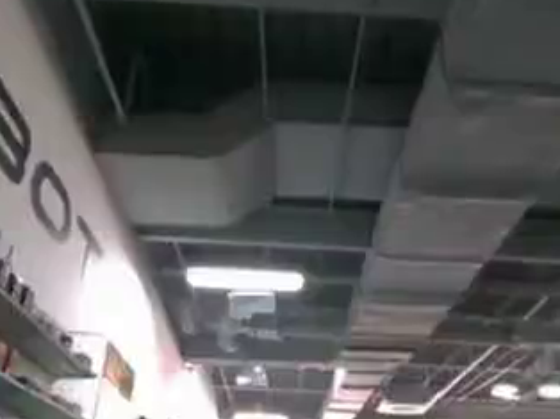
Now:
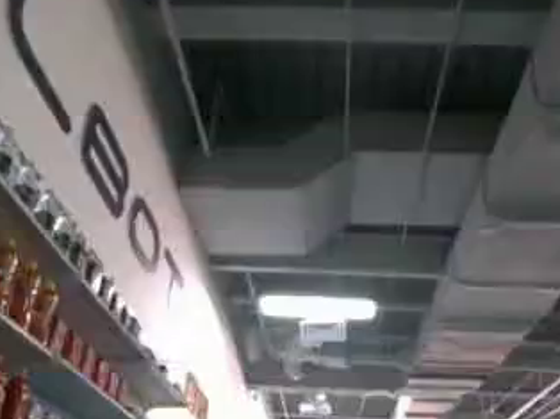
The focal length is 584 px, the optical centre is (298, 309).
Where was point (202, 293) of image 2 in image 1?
[125, 263]
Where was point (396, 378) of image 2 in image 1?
[329, 351]
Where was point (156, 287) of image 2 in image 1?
[67, 257]
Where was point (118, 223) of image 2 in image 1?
[18, 189]
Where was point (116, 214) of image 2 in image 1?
[16, 180]
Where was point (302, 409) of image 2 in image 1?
[238, 381]
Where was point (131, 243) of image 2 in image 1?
[35, 210]
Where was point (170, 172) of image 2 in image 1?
[82, 137]
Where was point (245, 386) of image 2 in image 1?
[179, 358]
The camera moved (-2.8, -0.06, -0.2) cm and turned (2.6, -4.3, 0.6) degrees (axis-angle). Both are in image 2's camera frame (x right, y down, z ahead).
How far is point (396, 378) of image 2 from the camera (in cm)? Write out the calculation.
Same point in image 1: (329, 351)
Lens distortion: small
Corrected for the turn = (329, 351) rotated by (-2.6, 4.3, -0.6) degrees = (374, 378)
Disparity in x = 374 − 396 = -22 px
Pixels from centre = 374 − 298 = 76 px
Depth = (focal length × move right − pixels from centre × move ahead) / disparity = (584 × (-2.8) − 76 × (-0.2)) / (-22) = (-1635.2 − (-15.2)) / (-22) = -1620 / (-22) = 73.6 cm
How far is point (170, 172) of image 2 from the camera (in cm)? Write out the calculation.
Same point in image 1: (82, 137)
Lens distortion: small
Corrected for the turn = (82, 137) rotated by (-2.6, 4.3, -0.6) degrees = (131, 171)
Disparity in x = 131 − 170 = -39 px
Pixels from centre = 131 − 298 = -167 px
Depth = (focal length × move right − pixels from centre × move ahead) / disparity = (584 × (-2.8) − (-167) × (-0.2)) / (-39) = (-1635.2 − 33.4) / (-39) = -1668.6 / (-39) = 42.8 cm
